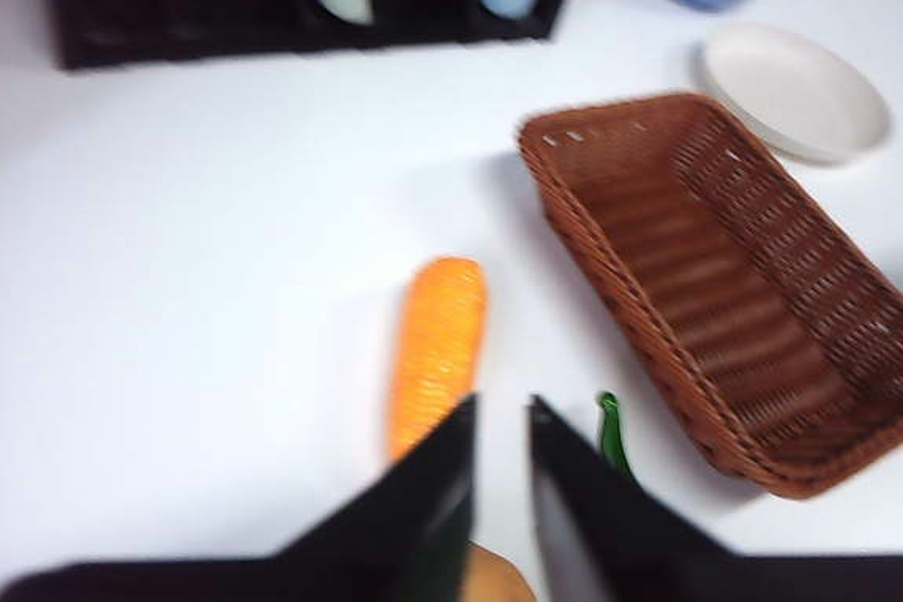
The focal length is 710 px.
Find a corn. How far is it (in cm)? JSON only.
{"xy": [436, 353], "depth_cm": 37.2}
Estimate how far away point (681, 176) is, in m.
0.566
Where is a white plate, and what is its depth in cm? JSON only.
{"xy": [791, 87], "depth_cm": 72.9}
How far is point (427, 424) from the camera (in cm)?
35.2
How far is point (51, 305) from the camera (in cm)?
38.7
